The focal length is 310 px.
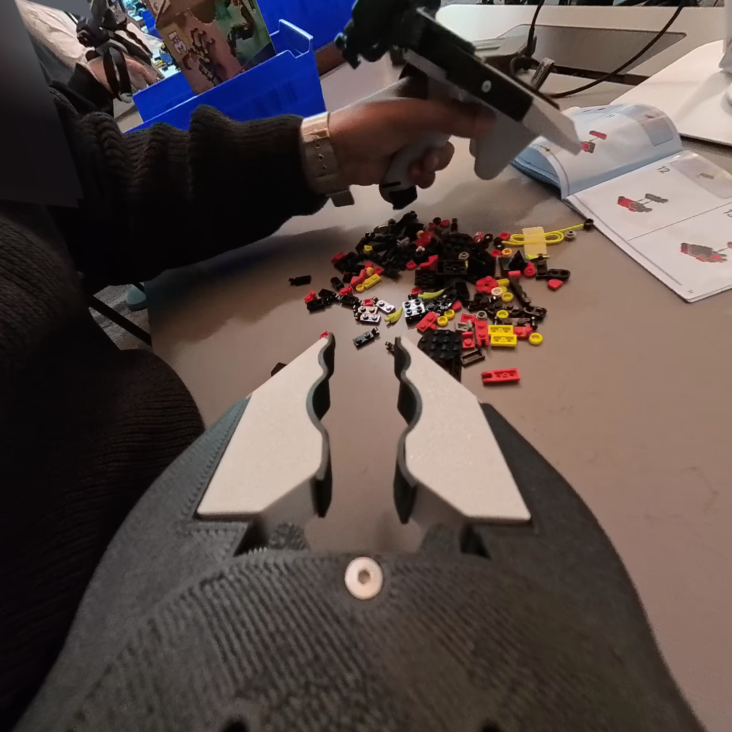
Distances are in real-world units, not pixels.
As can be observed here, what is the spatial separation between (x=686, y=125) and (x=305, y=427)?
42.4 centimetres

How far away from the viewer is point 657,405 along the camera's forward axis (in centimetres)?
17.1

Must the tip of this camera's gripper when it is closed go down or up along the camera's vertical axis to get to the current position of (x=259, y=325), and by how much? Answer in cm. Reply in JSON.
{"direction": "up", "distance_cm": 2.5}

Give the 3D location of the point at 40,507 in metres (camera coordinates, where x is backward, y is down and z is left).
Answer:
(-0.161, 0.074, 0.171)

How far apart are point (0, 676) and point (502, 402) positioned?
271 mm

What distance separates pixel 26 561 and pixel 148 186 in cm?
28.3

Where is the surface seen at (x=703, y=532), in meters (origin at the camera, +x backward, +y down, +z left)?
(-0.140, 0.076, -0.154)

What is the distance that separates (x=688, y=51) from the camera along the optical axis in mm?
335

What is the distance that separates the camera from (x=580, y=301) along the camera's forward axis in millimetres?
216

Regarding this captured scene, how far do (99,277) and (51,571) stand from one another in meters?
0.29

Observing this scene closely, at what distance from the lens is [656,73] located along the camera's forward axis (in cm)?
33.1

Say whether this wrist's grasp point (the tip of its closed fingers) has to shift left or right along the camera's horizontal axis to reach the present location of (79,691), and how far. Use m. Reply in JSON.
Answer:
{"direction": "left", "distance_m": 0.039}

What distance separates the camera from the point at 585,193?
0.26m

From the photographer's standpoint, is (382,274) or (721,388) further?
(382,274)

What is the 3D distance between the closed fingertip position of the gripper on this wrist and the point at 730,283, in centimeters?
23.6

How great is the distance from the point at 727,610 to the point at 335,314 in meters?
0.27

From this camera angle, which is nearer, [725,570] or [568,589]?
[568,589]

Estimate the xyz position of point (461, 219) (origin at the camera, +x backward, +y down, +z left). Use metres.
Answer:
(-0.295, -0.141, -0.091)

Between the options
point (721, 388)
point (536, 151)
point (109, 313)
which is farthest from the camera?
point (109, 313)

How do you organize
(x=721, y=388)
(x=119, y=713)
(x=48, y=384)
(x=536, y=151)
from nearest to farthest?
(x=119, y=713), (x=721, y=388), (x=48, y=384), (x=536, y=151)

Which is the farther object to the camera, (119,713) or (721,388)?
(721,388)

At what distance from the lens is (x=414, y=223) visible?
0.30m

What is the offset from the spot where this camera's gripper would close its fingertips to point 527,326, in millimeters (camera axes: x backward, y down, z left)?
(-56, -13, -110)

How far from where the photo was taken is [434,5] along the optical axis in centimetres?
49.4

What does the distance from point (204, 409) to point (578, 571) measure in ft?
0.88

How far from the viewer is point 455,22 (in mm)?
579

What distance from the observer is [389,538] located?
17.2 centimetres
